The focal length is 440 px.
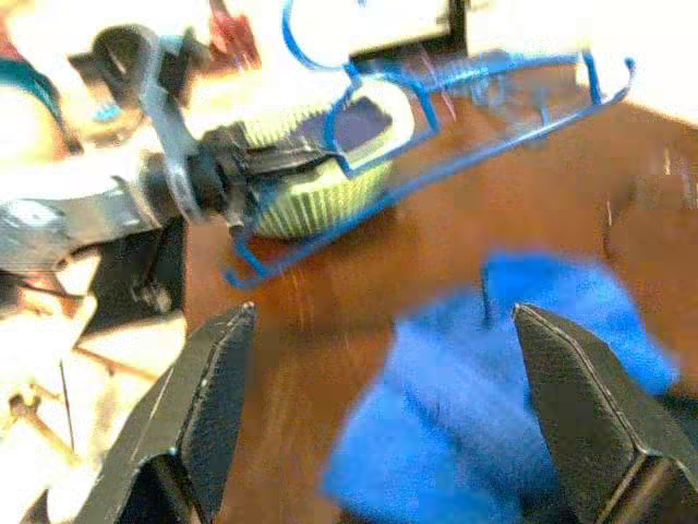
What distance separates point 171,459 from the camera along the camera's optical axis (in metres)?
0.066

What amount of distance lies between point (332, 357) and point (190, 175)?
8.49 inches

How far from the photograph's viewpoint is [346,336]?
445 mm

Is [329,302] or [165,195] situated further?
[329,302]

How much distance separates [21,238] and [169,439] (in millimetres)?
293

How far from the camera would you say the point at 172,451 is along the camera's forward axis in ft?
0.216

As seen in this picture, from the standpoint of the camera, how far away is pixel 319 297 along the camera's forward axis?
0.498 meters

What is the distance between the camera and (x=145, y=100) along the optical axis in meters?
0.282

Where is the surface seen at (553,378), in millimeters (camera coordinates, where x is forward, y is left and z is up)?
(93, -44, -25)

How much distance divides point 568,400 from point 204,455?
0.068 m

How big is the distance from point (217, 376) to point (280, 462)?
0.981ft

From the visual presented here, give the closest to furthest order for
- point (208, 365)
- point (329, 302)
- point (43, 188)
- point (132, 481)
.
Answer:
point (132, 481) → point (208, 365) → point (43, 188) → point (329, 302)

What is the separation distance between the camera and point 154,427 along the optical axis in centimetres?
7.0

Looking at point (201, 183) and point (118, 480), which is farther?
point (201, 183)

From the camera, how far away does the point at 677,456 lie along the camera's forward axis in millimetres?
64

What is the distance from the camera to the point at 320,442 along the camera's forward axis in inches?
13.92

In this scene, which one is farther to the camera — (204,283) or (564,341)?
(204,283)

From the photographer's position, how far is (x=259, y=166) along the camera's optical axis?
0.344 metres

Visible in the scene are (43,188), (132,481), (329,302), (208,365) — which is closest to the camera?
(132,481)

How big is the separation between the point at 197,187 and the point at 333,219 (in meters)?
0.204

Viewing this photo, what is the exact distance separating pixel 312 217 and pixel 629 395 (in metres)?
0.413

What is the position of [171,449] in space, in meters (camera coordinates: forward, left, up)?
(0.066, 0.025, -0.028)

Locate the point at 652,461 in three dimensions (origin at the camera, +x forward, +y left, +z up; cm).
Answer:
(6.5, -4.6, -3.0)
